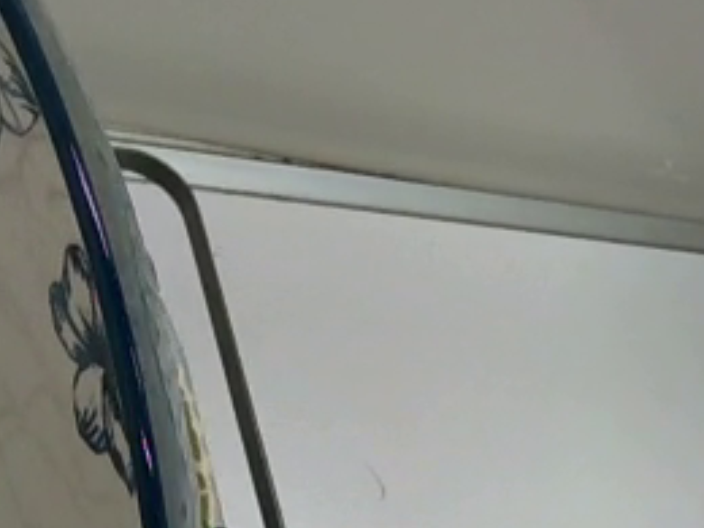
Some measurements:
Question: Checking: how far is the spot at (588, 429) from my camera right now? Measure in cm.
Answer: It's 54.9 cm away.

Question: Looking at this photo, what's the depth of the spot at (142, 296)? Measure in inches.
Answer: Looks like 4.9 in.

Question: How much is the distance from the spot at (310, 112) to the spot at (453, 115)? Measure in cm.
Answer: The distance is about 8.0 cm.

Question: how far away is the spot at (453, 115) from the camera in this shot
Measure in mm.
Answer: 591 mm from the camera.

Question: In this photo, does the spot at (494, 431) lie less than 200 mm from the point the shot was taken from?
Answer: No

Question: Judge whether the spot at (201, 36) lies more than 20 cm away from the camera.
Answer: Yes

